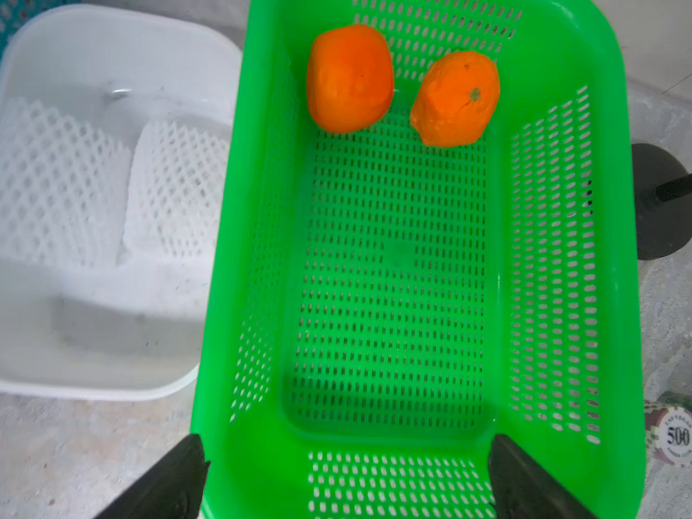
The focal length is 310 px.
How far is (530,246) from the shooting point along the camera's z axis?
27.1 cm

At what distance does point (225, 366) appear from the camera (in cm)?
16.7

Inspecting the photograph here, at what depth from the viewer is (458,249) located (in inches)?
11.62

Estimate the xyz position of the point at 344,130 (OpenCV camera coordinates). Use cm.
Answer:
(-0.1, -10.2, 26.9)

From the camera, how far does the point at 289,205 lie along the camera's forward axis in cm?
26.4

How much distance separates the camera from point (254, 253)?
19.4 cm

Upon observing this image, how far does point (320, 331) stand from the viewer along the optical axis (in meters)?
0.266

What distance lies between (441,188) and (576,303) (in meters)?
0.143

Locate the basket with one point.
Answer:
(248, 246)

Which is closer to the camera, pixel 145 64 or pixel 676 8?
pixel 145 64

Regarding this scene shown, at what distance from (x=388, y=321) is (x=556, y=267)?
139 millimetres

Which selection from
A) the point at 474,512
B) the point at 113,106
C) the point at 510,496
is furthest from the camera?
the point at 113,106

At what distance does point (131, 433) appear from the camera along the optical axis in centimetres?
23.8

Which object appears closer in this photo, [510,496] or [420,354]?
[510,496]

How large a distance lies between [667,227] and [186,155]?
1.507ft

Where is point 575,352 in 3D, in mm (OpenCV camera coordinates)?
(164, 62, 221)

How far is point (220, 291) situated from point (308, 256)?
111 millimetres

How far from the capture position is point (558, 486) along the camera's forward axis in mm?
71

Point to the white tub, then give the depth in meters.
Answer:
(56,352), 0.231 meters
